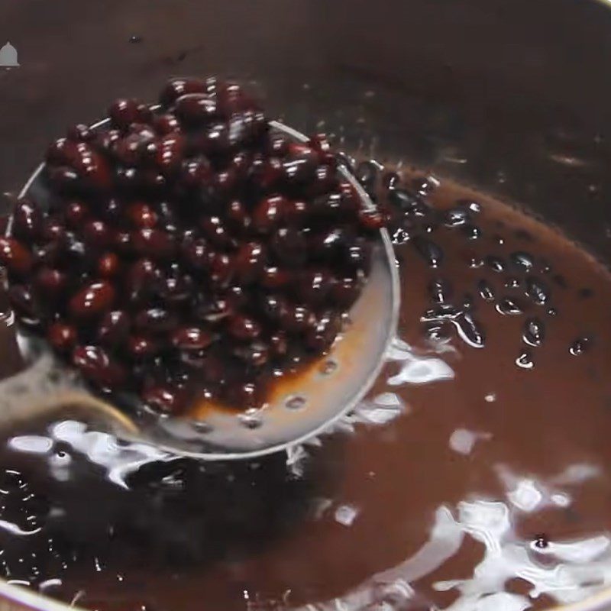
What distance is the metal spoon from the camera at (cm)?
Approximately 42.3 cm

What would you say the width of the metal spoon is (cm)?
Approximately 9.8 cm

